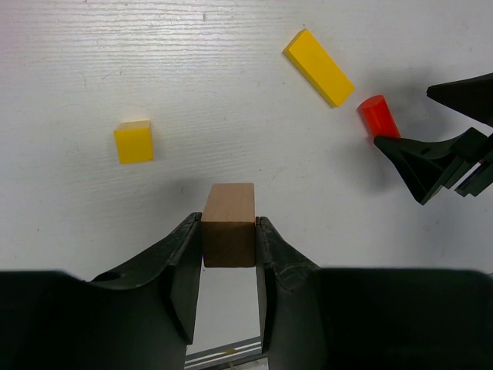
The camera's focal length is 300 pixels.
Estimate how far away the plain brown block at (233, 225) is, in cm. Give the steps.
Actual size ≈ 2.3 cm
Endpoints: (202, 225), (254, 225)
Apparent size = 254 - 202 = 52 px
Depth = focal length * actual size / apparent size = 300 * 2.3 / 52 = 13.3 cm
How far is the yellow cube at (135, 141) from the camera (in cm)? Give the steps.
Actual size ≈ 2.4 cm
Endpoints: (116, 144), (151, 140)
Apparent size = sqrt((151 - 116)^2 + (144 - 140)^2) = 35 px
Depth = focal length * actual size / apparent size = 300 * 2.4 / 35 = 20.6 cm
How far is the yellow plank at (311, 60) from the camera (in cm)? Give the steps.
Actual size ≈ 7.6 cm
Endpoints: (293, 39), (346, 98)
Apparent size = sqrt((346 - 293)^2 + (98 - 39)^2) = 79 px
Depth = focal length * actual size / apparent size = 300 * 7.6 / 79 = 28.9 cm
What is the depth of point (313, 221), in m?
0.339
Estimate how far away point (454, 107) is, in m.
0.303
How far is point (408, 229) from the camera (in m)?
0.380
